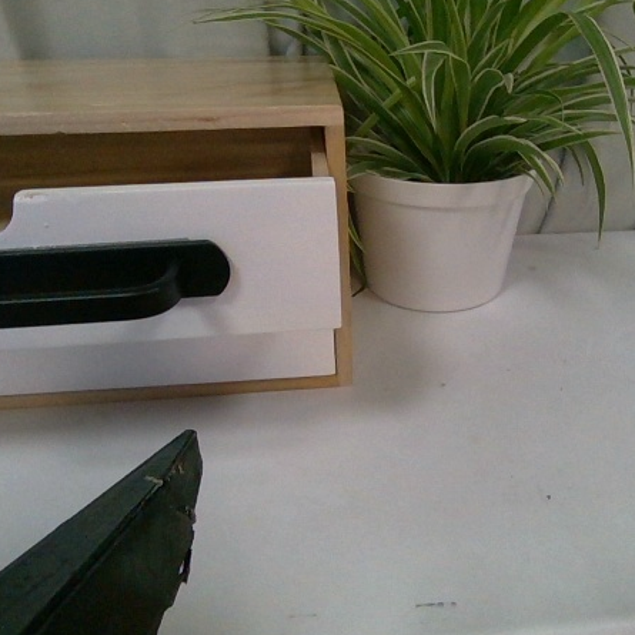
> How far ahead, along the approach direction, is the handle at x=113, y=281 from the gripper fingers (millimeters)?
157 mm
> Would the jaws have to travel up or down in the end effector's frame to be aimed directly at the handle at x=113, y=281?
Down
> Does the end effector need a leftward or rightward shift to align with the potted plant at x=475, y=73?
Right
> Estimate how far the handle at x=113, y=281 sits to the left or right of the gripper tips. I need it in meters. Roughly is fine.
0.13 m to the left
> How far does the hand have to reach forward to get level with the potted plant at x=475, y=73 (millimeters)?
389 mm
